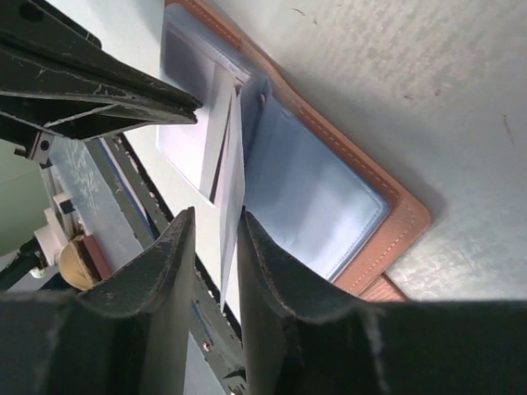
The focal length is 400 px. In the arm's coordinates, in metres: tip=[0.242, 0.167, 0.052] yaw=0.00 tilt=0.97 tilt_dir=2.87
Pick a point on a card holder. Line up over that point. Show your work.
Card holder: pixel (403, 227)
Spot straight below the gripper: (285, 183)
Error right in the image ≈ 0.049 m
Error up in the image ≈ 0.013 m (measured in the arm's xy plane; from this camera angle, the point appears below the landing spot)
Image right, in the arm's axes = (cos(yaw), sin(yaw)) = (cos(0.00), sin(0.00)) = (1.000, 0.000)
Image up, in the arm's axes = (-sin(yaw), cos(yaw)) = (0.000, 1.000)
Move = error right × image right + error up × image up = 0.049 × (1.000, 0.000) + 0.013 × (0.000, 1.000) = (0.049, 0.013) m
Goal = tip + move = (0.242, 0.167) + (0.049, 0.013) = (0.291, 0.180) m
Length of the move = √(0.049² + 0.013²) = 0.051 m
Lined up already (within 0.02 m)? 0.051 ≥ 0.02, so no
